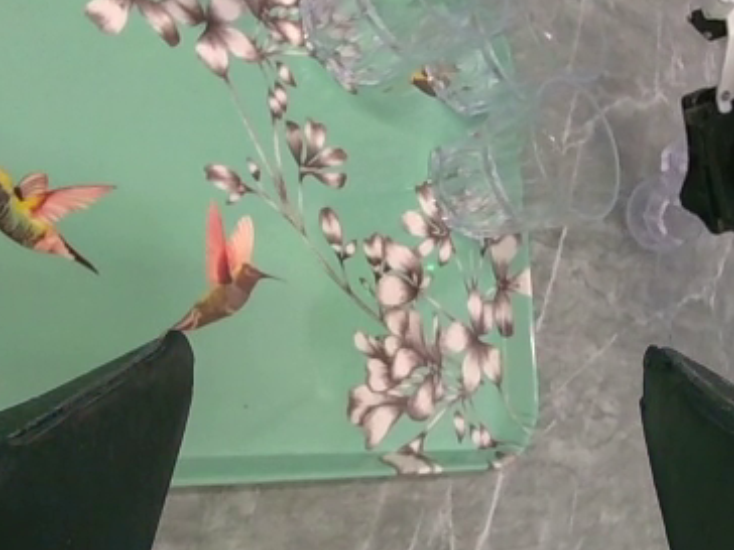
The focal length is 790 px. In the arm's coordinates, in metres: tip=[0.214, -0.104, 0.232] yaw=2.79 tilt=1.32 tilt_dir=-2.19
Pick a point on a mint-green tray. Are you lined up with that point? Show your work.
Mint-green tray: pixel (1, 321)
Where the gripper would land if it went straight down: (10, 439)
Gap right in the picture ≈ -0.011 m
Gap up in the picture ≈ 0.043 m
Picture right, in the arm's axes = (cos(yaw), sin(yaw)) = (cos(2.79), sin(2.79)) = (-0.939, 0.344)
Picture up, in the arm's axes = (-sin(yaw), cos(yaw)) = (-0.344, -0.939)
Move = gap right × picture right + gap up × picture up = -0.011 × (-0.939, 0.344) + 0.043 × (-0.344, -0.939) = (-0.004, -0.044) m
New position = tip + move = (0.214, -0.104) + (-0.004, -0.044) = (0.210, -0.148) m
Length of the move = √((-0.004)² + (-0.044)²) = 0.044 m
Lined up (within 0.02 m)? 0.044 ≥ 0.02, so no
